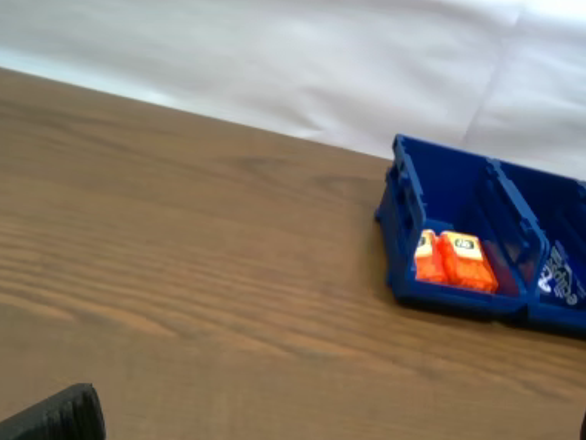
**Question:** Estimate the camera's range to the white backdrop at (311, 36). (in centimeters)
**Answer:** 55.6cm

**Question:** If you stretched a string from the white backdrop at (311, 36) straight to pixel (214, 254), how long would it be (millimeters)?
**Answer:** 292mm

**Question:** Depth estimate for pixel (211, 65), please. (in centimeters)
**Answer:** 58.8cm

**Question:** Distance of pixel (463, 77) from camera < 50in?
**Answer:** yes

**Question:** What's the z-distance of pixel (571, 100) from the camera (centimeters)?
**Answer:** 56.3cm

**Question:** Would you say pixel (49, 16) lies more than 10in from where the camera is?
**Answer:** yes

